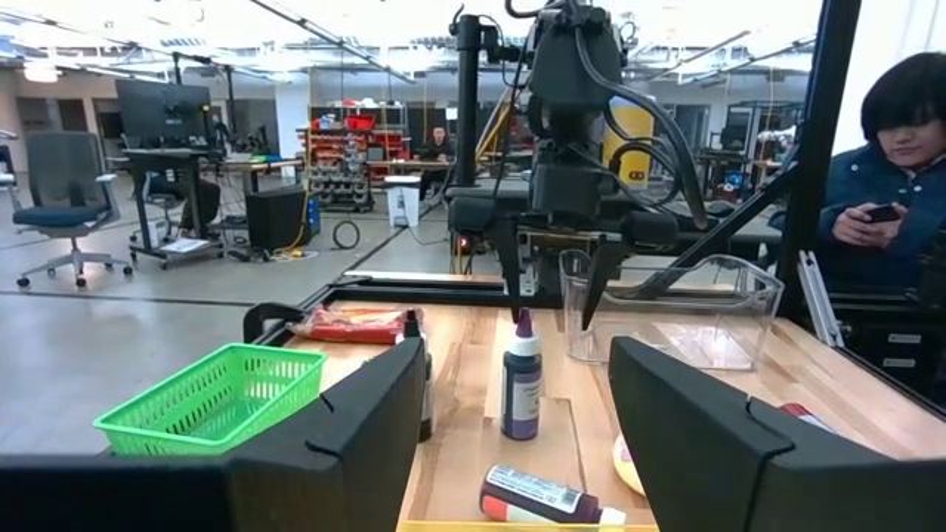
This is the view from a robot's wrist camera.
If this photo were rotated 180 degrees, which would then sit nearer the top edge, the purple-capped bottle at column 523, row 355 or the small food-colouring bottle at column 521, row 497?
the small food-colouring bottle
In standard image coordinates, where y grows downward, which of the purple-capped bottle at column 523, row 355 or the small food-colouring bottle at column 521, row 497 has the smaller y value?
the purple-capped bottle
